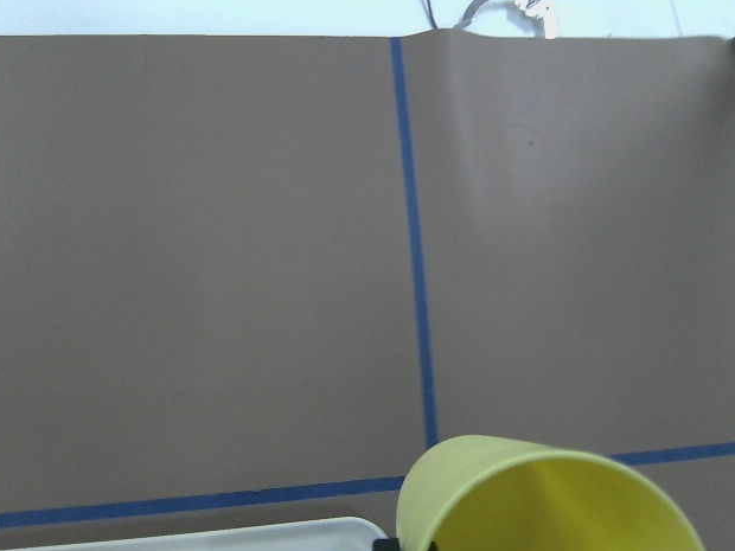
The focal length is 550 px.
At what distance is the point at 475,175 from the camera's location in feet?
1.633

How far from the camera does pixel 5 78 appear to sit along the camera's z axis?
0.466 m

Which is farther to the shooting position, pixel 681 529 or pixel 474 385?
pixel 474 385

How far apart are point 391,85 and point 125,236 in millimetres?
270

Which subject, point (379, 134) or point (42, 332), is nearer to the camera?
point (42, 332)

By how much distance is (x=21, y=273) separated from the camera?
42.4 centimetres

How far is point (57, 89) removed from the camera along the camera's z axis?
46.9 cm

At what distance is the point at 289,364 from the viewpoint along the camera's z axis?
0.430 meters

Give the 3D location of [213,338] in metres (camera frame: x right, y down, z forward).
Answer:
(-0.119, 0.049, 0.429)

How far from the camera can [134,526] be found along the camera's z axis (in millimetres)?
385

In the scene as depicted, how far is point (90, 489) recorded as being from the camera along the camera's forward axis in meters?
0.388

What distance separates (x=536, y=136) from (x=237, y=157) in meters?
0.274

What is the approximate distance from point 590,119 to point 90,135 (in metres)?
0.453

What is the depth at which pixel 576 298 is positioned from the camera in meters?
0.477

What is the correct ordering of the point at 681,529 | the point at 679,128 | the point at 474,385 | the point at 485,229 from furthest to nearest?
the point at 679,128 > the point at 485,229 > the point at 474,385 > the point at 681,529

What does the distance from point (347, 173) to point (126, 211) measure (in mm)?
186

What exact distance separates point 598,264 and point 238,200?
1.042 feet

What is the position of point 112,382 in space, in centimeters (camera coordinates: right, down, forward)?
(-19.0, 8.0, 41.0)

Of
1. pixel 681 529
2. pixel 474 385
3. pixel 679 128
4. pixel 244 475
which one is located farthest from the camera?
pixel 679 128

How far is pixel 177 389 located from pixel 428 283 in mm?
216

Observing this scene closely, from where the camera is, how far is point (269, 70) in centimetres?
49.9

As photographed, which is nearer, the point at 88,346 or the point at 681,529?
the point at 681,529

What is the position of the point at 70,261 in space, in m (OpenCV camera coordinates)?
(-0.233, -0.011, 0.431)
